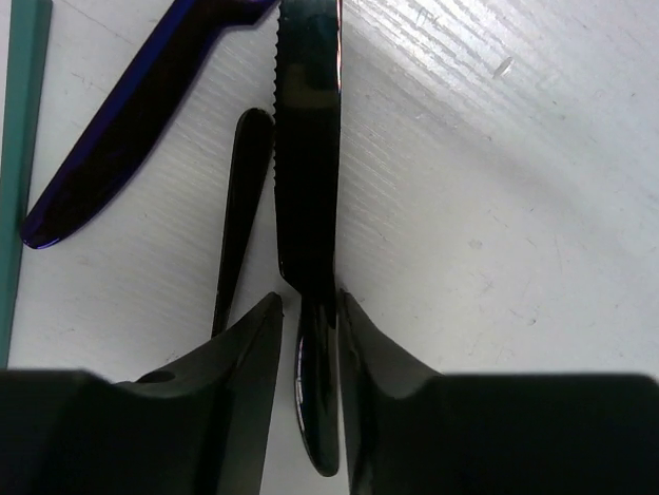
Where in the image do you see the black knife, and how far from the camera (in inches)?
(305, 154), 4.7 inches
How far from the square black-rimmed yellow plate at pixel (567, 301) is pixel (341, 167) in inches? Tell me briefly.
The camera can't see the square black-rimmed yellow plate from here.
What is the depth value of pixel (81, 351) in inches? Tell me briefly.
The camera is separated from pixel (81, 351) by 6.2 inches.
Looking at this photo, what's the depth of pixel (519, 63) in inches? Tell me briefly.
The estimated depth of pixel (519, 63) from the camera is 4.5 inches.
